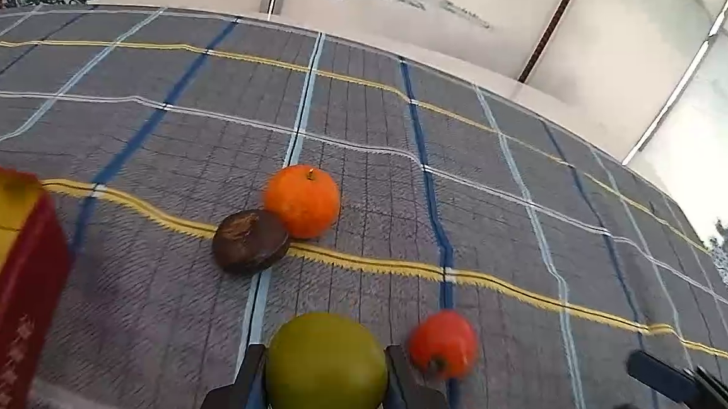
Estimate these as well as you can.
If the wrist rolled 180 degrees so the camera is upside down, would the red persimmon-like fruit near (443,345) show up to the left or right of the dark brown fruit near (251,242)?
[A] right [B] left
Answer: [B] left
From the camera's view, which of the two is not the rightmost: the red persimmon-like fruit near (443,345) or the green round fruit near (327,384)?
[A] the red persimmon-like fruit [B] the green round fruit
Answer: [B] the green round fruit
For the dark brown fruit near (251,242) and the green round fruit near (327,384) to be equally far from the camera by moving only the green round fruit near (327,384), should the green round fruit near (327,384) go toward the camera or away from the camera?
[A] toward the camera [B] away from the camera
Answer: [B] away from the camera
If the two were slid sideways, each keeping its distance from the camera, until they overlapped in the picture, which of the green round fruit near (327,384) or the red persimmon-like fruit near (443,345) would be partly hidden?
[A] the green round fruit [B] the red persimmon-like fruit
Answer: [B] the red persimmon-like fruit
